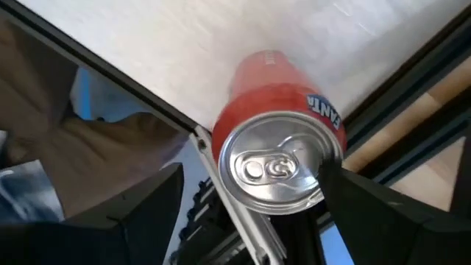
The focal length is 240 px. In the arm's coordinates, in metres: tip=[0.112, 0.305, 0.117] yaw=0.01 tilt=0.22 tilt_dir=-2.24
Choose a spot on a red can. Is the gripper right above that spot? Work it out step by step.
Red can: pixel (280, 147)
Going straight down, the gripper lands at: (260, 172)
Error right in the picture ~ 0.007 m
Error up in the picture ~ 0.016 m
Picture right, in the arm's axes = (cos(yaw), sin(yaw)) = (cos(0.01), sin(0.01)) = (1.000, 0.010)
Picture up, in the arm's axes = (-sin(yaw), cos(yaw)) = (-0.010, 1.000)
Move = error right * picture right + error up * picture up = 0.007 * (1.000, 0.010) + 0.016 * (-0.010, 1.000) = (0.007, 0.016) m
Target = tip + move = (0.112, 0.305) + (0.007, 0.016) = (0.119, 0.321) m
Distance to move = sqrt(0.007**2 + 0.016**2) = 0.017 m
Lined up (within 0.02 m)? 0.017 < 0.02, so yes
